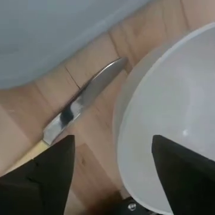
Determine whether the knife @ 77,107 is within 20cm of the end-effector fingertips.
Yes

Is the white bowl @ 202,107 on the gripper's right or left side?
Right

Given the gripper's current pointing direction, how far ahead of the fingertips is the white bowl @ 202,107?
8.7cm

